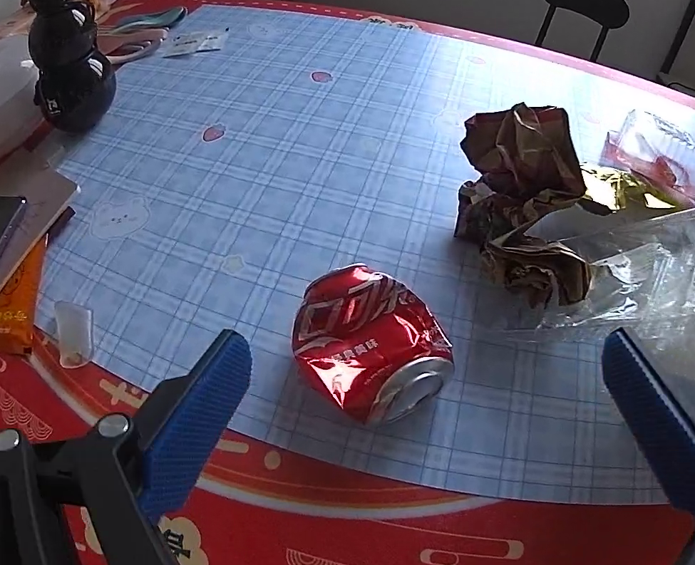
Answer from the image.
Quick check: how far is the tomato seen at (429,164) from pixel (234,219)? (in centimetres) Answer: Tomato not visible.
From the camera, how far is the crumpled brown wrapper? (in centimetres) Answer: 30.8
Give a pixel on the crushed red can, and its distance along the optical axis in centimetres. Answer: (372,343), 28.8 cm
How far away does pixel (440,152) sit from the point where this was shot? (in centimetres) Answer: 42.8
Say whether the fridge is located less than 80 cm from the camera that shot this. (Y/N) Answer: Can't see any fridge.
